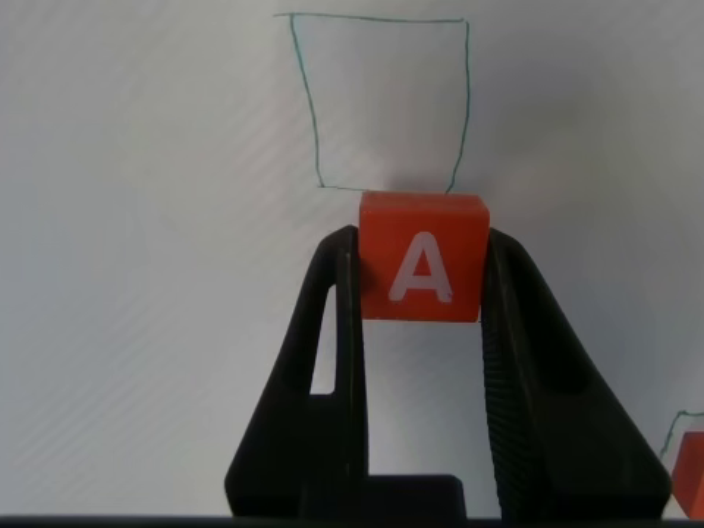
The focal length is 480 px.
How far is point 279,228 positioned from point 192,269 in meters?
0.034

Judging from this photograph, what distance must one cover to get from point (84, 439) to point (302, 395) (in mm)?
163

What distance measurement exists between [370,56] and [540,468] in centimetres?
11.2

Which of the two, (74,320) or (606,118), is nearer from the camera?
(606,118)

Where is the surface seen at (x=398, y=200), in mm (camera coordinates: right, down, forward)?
(11, -15, 112)

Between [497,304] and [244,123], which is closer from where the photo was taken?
[497,304]

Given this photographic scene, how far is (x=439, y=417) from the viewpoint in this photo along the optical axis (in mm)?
179

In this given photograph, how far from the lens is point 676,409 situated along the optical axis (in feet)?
0.556

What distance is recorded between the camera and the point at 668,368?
163mm

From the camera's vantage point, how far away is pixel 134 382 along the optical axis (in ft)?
0.604

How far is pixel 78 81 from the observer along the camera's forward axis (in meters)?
0.142

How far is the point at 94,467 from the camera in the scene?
0.203 m

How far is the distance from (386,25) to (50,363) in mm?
170

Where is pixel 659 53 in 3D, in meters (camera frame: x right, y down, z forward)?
(0.085, -0.058, 0.125)

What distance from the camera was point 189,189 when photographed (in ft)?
0.499

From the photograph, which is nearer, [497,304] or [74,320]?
[497,304]

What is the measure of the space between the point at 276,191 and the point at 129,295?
0.219ft

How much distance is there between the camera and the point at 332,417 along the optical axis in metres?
0.076

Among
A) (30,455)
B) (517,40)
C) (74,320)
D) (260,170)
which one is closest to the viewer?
(517,40)

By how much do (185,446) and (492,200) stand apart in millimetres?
153

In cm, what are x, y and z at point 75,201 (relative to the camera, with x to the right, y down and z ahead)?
(-8.9, -2.0, 15.7)

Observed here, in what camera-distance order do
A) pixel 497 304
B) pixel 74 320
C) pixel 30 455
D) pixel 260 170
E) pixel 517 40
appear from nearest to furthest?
pixel 497 304 < pixel 517 40 < pixel 260 170 < pixel 74 320 < pixel 30 455

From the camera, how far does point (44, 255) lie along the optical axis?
0.166m
